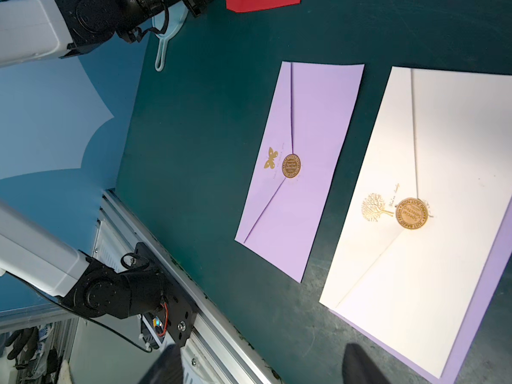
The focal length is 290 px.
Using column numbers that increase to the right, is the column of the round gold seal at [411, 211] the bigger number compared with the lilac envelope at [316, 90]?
yes
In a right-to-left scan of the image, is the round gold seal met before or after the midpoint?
before
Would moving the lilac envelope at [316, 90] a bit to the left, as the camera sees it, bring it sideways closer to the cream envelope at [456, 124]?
no
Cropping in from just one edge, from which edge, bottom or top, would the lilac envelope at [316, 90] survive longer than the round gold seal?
bottom
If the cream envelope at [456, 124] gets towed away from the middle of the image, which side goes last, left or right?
left
